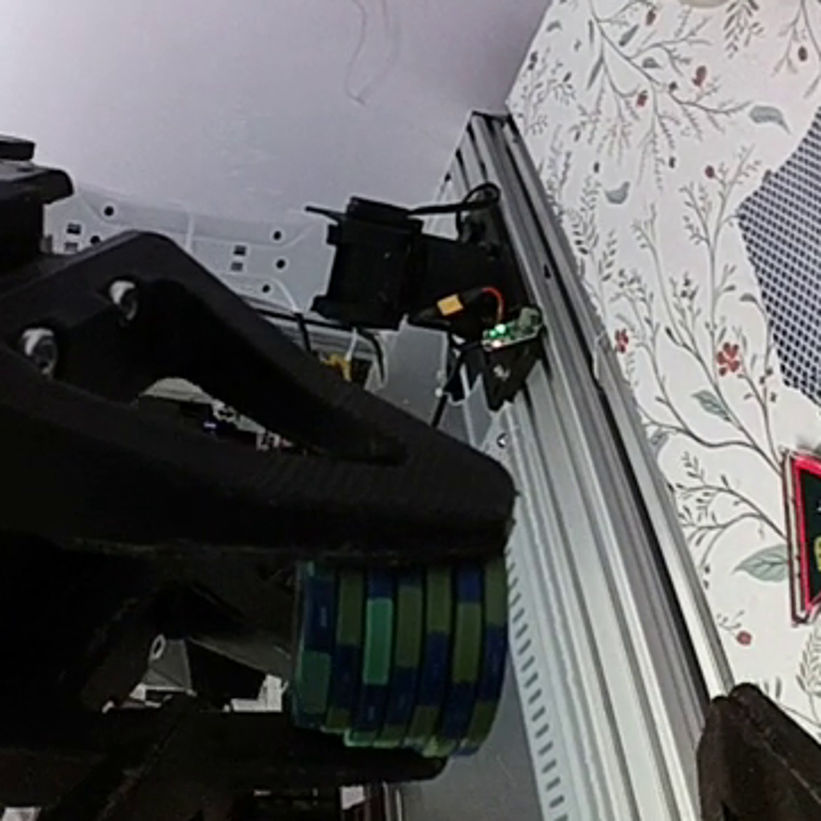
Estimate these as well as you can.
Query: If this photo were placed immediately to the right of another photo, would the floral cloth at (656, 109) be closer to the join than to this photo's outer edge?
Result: No
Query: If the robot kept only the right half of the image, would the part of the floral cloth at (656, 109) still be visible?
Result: Yes
